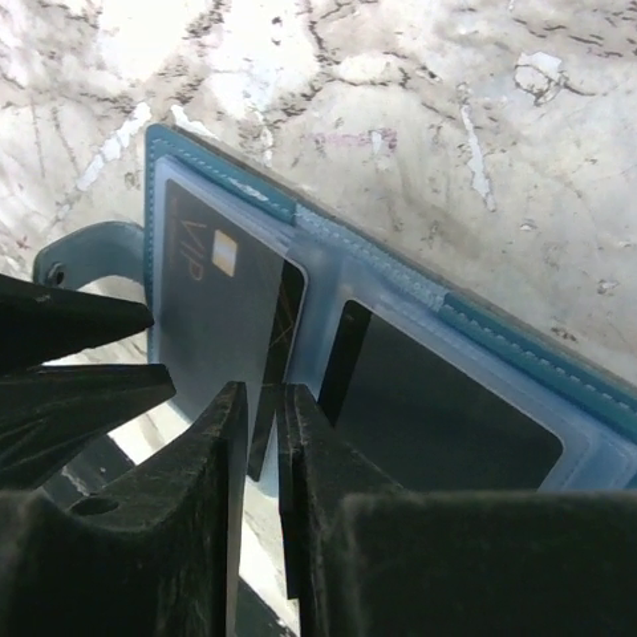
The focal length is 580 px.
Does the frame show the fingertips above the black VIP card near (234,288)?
no
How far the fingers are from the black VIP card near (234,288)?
0.031 m
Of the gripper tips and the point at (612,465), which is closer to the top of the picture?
the gripper tips
